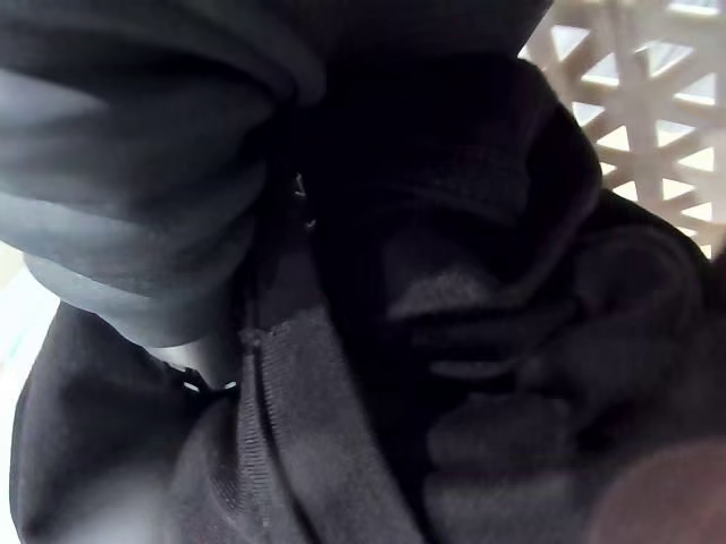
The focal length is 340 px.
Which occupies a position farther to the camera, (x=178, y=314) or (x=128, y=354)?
(x=128, y=354)

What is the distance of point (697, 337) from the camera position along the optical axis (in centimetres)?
6.0

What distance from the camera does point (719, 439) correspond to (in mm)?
50

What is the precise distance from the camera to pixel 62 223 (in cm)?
4.0

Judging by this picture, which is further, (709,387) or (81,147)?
(709,387)

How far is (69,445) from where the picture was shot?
0.073 metres

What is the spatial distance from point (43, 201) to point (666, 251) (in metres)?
0.098

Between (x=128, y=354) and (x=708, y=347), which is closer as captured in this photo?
(x=708, y=347)

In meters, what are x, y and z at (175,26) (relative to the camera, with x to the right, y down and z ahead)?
(-0.017, -0.025, 0.033)

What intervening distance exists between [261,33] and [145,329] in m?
0.048

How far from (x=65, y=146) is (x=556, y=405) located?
0.074 metres

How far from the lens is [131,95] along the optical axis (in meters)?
0.034

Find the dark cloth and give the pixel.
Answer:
(488, 341)

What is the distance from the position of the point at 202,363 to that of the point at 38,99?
50 mm

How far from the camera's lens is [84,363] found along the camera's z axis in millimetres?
77

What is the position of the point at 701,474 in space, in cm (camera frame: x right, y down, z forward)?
(5.1, 2.8, 4.9)

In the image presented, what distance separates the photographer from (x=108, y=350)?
0.079 meters

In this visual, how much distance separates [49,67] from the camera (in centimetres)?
3.0
